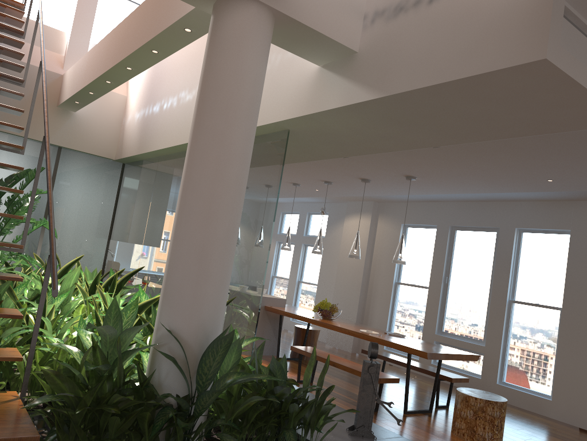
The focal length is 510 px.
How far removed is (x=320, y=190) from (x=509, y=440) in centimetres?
419

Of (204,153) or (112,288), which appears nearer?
(204,153)

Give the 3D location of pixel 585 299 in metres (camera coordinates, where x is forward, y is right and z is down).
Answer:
(6.15, 3.54, 0.95)

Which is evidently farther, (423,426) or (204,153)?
(423,426)

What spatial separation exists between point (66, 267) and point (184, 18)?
2.79m

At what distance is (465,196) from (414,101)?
16.5 ft

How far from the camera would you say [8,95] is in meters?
4.19

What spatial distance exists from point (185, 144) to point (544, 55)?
3361 mm

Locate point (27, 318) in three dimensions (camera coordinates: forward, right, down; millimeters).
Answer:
(3052, -1595, 590)

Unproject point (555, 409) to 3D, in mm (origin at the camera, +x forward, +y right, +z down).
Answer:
(6191, 3194, 2300)

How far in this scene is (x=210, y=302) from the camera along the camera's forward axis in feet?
7.90

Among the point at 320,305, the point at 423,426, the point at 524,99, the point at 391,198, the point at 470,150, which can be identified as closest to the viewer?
the point at 524,99

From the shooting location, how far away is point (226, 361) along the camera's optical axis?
2.69 metres

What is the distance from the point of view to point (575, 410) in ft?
19.7

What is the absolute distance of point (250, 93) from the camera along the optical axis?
2.51 m

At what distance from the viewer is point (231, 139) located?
2.46 metres

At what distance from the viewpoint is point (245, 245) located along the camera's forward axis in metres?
3.78

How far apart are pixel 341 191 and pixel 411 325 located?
2.54 m

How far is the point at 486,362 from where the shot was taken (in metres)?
7.01

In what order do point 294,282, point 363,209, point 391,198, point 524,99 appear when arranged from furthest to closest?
point 294,282 → point 363,209 → point 391,198 → point 524,99

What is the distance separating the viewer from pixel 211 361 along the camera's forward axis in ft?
7.50

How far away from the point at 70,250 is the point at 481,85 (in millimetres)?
5292

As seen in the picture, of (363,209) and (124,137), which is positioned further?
(363,209)
